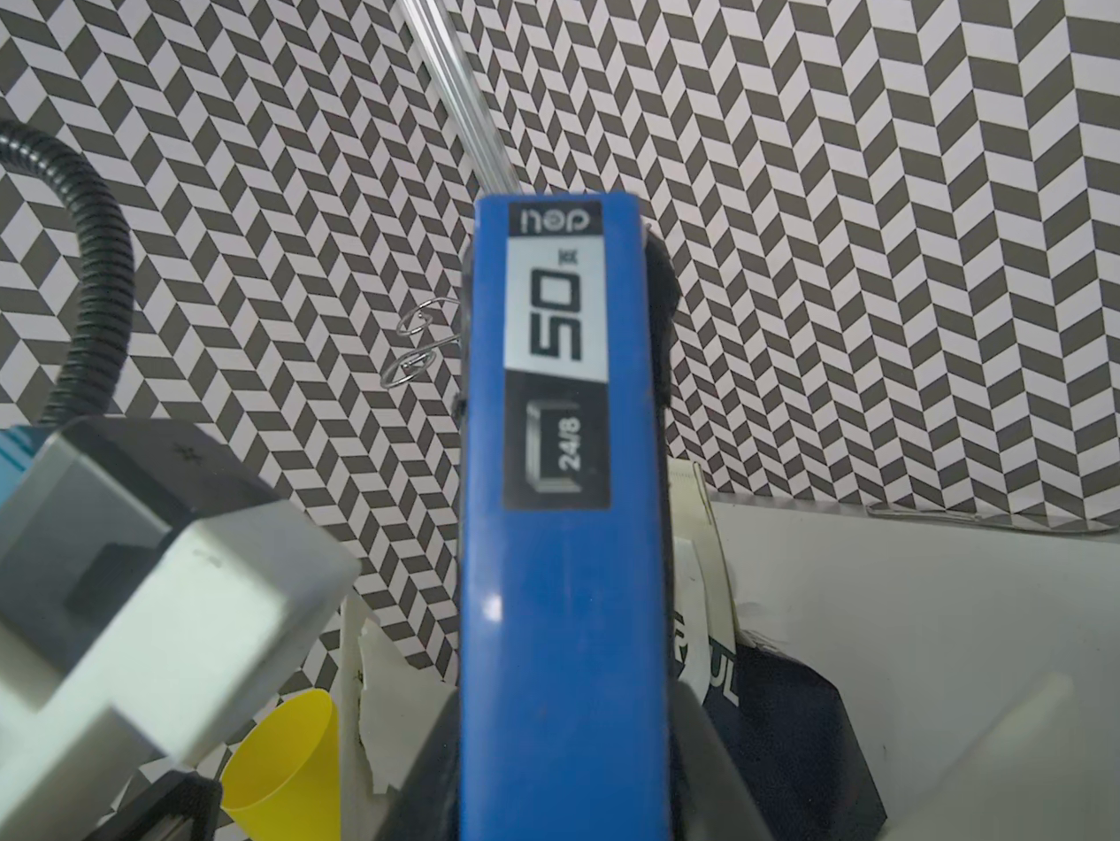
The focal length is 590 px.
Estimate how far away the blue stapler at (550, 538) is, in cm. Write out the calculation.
Physical span ≈ 2.3 cm
Edge pixels: (464, 538), (663, 538)
Apparent span = 663 − 464 = 199 px
Depth = focal length × physical span ÷ apparent span = 590 × 2.3 ÷ 199 = 6.8 cm
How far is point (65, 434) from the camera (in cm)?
8.5
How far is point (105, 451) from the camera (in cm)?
8.6
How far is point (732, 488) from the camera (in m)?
0.68
